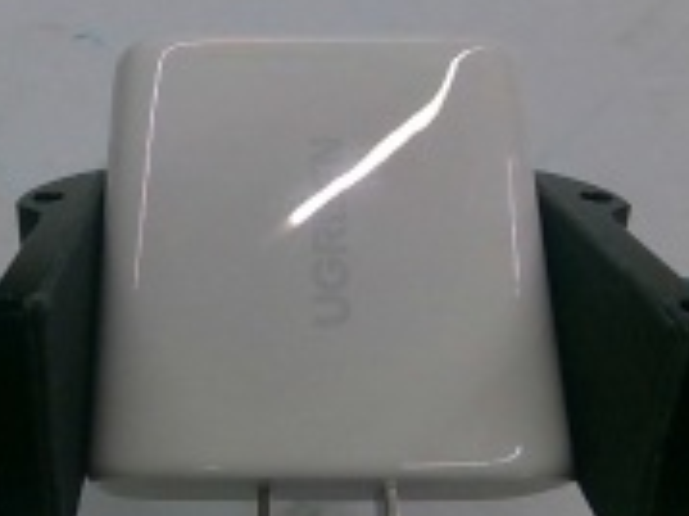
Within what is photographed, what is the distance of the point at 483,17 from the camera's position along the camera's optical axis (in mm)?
200

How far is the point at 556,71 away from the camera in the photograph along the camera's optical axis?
0.195 metres

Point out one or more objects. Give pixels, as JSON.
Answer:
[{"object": "charger", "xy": [317, 271]}]

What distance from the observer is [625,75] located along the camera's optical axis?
0.197 m

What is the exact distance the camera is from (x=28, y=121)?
6.96 inches

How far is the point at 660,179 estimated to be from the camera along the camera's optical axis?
0.186m

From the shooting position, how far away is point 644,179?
0.185 meters

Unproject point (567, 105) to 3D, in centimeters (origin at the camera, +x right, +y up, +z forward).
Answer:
(4.9, 3.4, 19.2)

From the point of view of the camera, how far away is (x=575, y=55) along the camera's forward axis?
0.648 feet

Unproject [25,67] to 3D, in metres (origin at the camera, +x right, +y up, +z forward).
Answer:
(-0.073, 0.044, 0.182)

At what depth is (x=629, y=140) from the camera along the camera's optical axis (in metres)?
0.189
